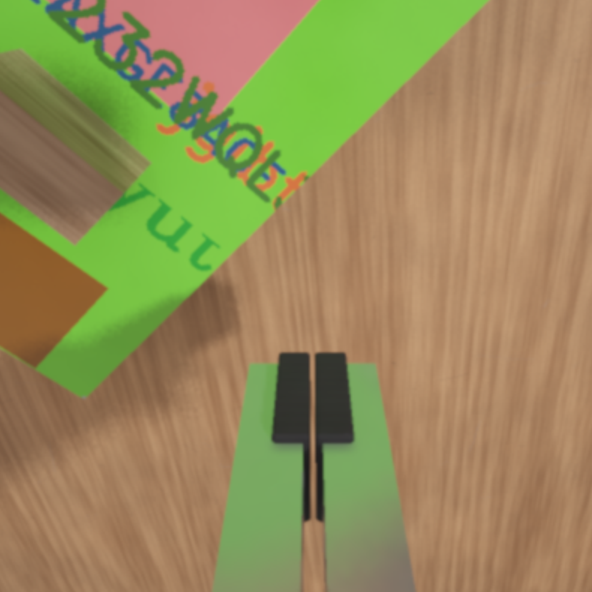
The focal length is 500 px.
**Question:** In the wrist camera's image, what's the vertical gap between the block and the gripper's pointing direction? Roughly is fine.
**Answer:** 4 cm up

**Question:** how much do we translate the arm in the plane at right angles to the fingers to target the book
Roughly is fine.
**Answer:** 4 cm left, then 6 cm up

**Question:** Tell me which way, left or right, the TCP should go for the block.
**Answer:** left

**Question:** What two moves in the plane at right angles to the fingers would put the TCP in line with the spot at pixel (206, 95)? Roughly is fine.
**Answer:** 3 cm left, then 5 cm up

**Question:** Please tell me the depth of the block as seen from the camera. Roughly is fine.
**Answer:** ~10 cm

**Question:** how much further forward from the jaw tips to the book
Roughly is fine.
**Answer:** ~5 cm

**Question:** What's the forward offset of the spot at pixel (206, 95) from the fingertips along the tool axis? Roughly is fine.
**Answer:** ~5 cm

